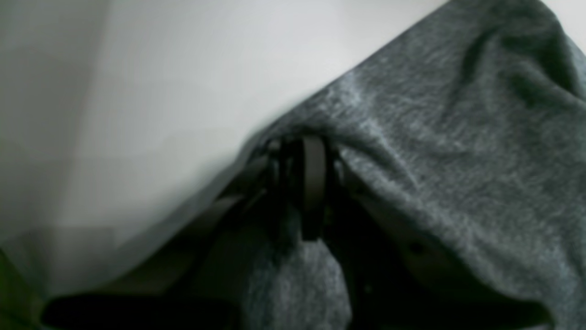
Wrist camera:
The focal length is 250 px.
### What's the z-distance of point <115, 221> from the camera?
Its depth is about 10.6 centimeters.

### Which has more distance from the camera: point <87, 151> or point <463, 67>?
That's point <463, 67>.

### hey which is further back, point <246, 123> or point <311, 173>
I'd go with point <246, 123>.

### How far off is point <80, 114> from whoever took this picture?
I'd estimate 10.4 centimeters.

